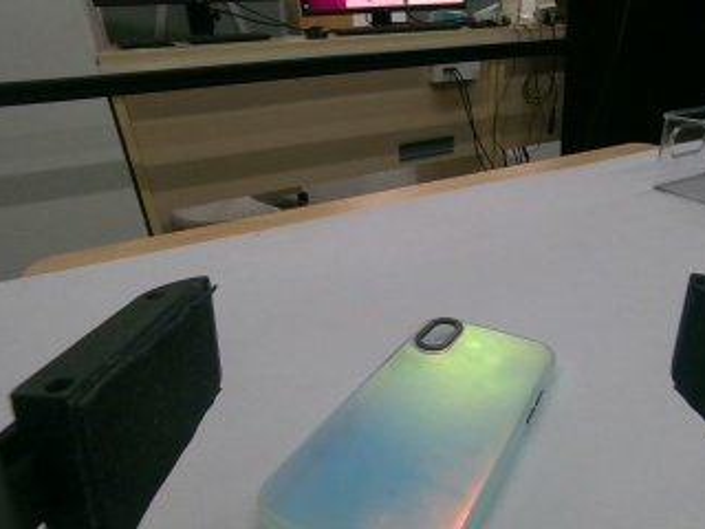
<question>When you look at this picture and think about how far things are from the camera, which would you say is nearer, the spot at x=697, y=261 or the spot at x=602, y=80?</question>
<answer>the spot at x=697, y=261</answer>
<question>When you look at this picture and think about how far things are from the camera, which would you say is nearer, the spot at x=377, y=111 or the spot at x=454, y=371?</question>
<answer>the spot at x=454, y=371</answer>
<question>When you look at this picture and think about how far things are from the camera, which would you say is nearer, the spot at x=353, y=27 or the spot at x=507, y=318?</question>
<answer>the spot at x=507, y=318</answer>
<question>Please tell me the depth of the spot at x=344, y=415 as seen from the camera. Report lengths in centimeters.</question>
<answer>22.1 cm</answer>
